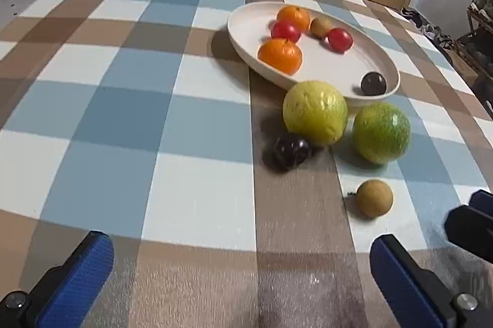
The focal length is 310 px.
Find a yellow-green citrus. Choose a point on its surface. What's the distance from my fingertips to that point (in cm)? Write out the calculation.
Where the fingertips would meet: at (240, 225), depth ≈ 13.1 cm
Yellow-green citrus: at (316, 113), depth ≈ 20.7 cm
Forward = object depth - fingertip depth = 20.7 - 13.1 = 7.6 cm
Right of the fingertips ≈ 5.2 cm
Down from the fingertips ≈ -5.7 cm
Total distance = √(forward² + right² + down²) = √(7.6² + 5.2² + (-5.7)²) = 10.8 cm
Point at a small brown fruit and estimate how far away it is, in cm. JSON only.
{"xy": [374, 199], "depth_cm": 18.9}
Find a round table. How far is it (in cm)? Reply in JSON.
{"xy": [100, 142], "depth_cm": 20.3}
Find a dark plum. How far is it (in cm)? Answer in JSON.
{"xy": [290, 152], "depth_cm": 20.8}
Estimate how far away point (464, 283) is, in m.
0.17
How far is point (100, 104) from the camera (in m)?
0.23
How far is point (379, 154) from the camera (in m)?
0.22
